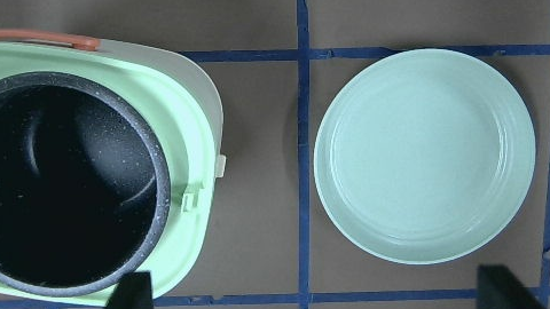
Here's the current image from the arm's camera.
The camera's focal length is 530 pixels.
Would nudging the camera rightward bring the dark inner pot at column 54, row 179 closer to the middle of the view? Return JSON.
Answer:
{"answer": "no"}
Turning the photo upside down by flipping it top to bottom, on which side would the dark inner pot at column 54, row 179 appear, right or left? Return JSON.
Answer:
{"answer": "left"}
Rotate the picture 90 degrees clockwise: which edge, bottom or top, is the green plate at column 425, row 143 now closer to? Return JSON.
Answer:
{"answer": "bottom"}
